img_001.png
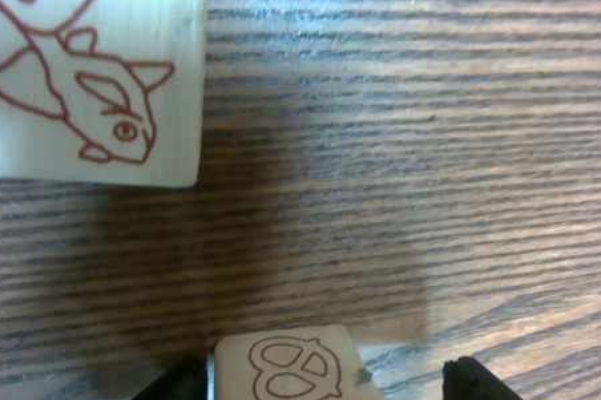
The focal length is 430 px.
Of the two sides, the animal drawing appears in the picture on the left.
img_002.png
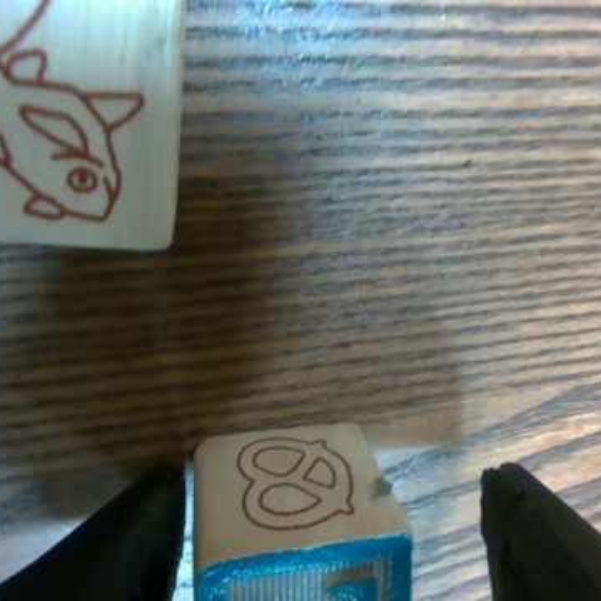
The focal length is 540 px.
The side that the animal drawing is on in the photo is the left.
